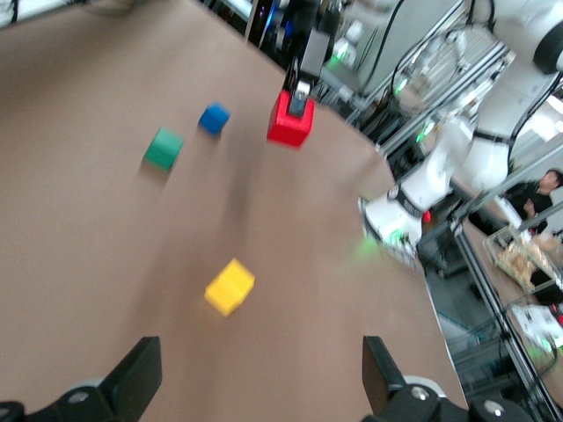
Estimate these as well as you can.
what is distance of the yellow cube at 230,289 to the camera
Answer in centimeters. Leave out the unit.
52.9
what is distance of the blue cube at 215,116 to the camera
Answer in centimeters. Leave out the unit.
82.4
what is distance of the red block to the camera
Answer in centimeters. Leave out the unit.
57.6
what is distance of the green cube at 163,151 to the camera
Answer in centimeters. Leave out the unit.
62.9
Determine whether the yellow cube at 230,289 is narrower than 7 centimeters. Answer yes or no.
Yes
Does the blue cube at 215,116 have a width larger than 7 centimeters? Answer yes or no.
No
